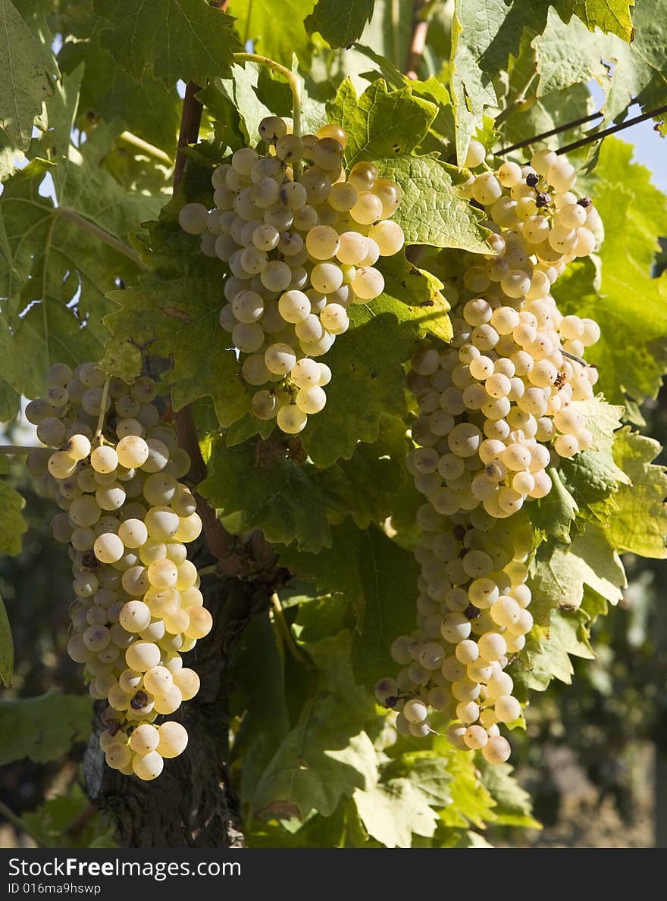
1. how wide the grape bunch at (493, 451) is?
8.4 cm
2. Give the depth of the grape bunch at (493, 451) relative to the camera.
67.8 cm
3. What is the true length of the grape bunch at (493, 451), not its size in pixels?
28.0 cm
